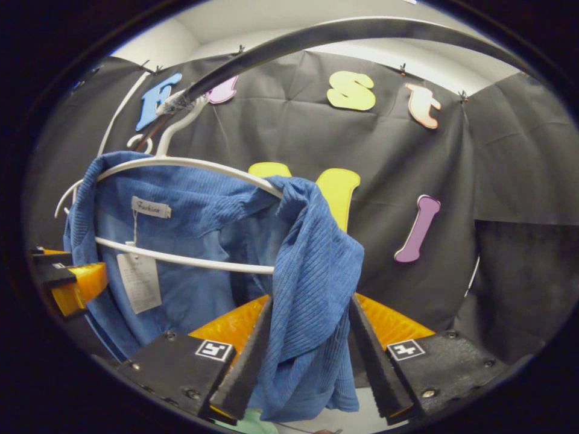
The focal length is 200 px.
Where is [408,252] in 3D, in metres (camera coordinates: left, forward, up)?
(-0.429, 0.597, -0.146)

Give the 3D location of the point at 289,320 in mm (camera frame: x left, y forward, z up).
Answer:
(2, 108, -76)

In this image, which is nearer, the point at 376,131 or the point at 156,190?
the point at 156,190

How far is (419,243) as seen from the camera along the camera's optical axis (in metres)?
0.592

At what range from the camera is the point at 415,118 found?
561mm

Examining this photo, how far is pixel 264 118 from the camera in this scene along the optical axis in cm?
59.7

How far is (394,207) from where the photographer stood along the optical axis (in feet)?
1.941

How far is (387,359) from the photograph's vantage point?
49 mm

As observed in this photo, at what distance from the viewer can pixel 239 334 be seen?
8.0cm

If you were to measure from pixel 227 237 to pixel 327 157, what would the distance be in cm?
52.3

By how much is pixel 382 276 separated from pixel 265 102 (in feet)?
2.772

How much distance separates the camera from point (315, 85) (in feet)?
1.911

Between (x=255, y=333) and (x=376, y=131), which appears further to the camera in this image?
(x=376, y=131)

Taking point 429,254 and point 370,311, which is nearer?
point 370,311

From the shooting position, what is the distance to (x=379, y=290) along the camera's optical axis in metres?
0.617

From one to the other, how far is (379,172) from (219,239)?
1.927 feet

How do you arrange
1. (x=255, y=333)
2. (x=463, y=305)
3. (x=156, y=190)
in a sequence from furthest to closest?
(x=463, y=305) → (x=156, y=190) → (x=255, y=333)

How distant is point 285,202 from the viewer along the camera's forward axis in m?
0.138

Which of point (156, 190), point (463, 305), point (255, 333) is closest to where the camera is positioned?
point (255, 333)

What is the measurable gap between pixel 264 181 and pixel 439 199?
2.431 feet

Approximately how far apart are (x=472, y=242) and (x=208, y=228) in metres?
0.965

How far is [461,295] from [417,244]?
46.6 cm

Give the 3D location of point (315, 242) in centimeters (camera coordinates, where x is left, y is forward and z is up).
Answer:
(-1.7, 12.7, -1.9)
